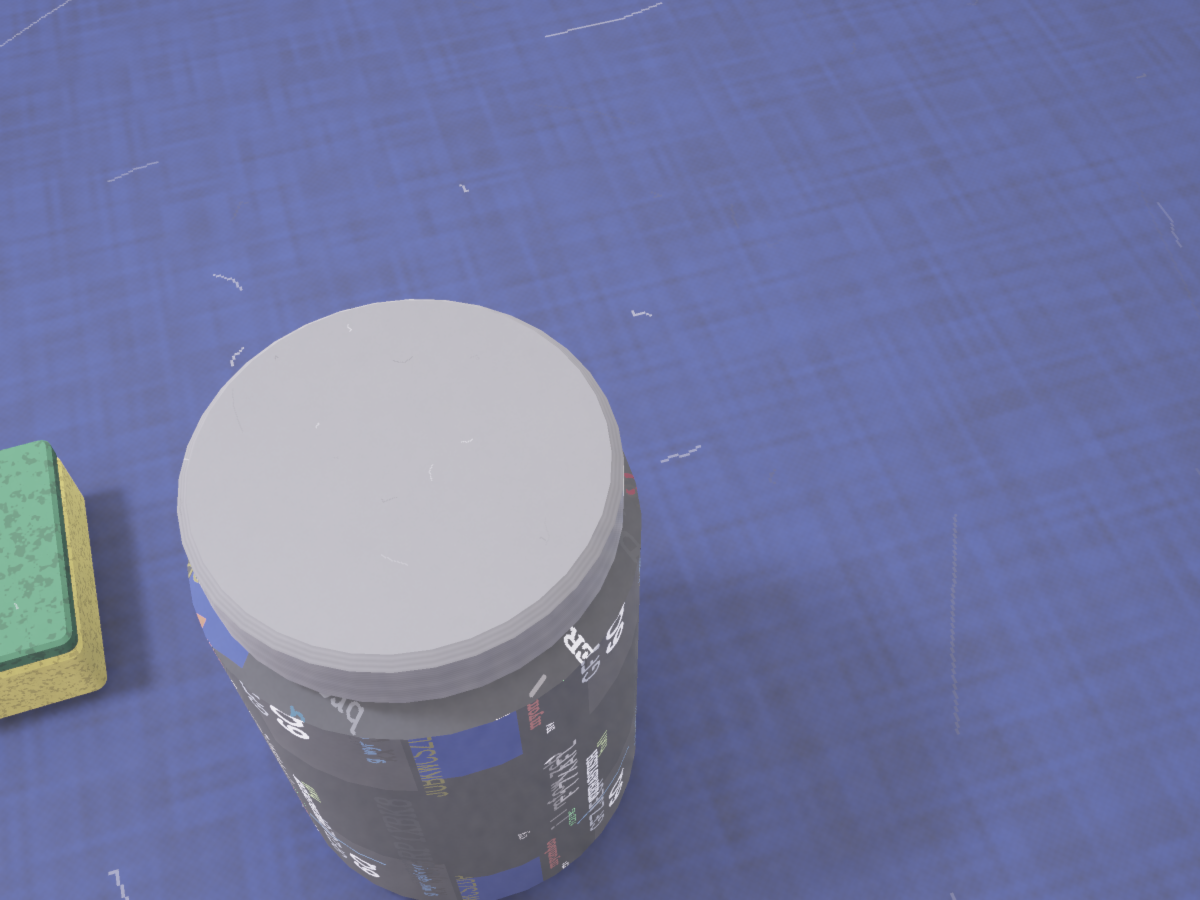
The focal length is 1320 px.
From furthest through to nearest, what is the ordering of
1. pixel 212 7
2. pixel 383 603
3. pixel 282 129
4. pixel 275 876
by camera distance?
pixel 212 7 → pixel 282 129 → pixel 275 876 → pixel 383 603

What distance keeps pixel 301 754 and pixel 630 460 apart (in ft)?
0.49

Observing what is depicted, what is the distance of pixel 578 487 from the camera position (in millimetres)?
210

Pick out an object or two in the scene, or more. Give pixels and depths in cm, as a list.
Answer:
- jar (425, 589): 20.0 cm

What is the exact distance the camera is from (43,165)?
422mm

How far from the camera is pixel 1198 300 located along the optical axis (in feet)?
1.26

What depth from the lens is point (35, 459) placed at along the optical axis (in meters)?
0.33

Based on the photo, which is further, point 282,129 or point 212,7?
point 212,7

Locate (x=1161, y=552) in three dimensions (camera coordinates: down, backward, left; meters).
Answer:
(0.026, -0.338, -0.143)

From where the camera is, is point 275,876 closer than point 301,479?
No

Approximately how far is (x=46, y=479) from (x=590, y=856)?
0.521ft

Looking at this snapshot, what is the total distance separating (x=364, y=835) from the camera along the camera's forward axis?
0.26m

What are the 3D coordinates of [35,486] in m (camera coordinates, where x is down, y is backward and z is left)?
(0.009, -0.320, 0.137)

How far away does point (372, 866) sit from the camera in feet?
0.90

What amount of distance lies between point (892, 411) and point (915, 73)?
0.14m

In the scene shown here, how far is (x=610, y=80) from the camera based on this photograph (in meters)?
0.44

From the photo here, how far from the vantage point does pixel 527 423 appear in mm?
217

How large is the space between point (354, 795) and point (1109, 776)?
0.579 feet
